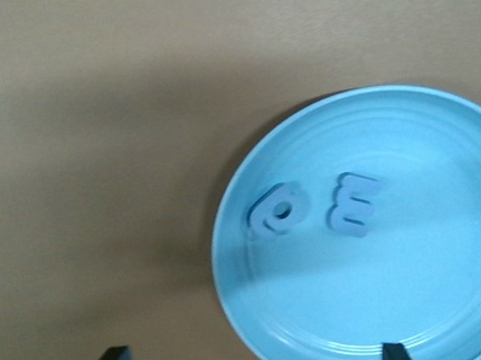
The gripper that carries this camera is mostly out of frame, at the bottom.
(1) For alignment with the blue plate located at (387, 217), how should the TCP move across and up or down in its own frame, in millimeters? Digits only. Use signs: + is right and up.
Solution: [73, 34]
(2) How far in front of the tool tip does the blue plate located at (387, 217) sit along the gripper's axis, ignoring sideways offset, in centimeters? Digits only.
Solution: 10.4
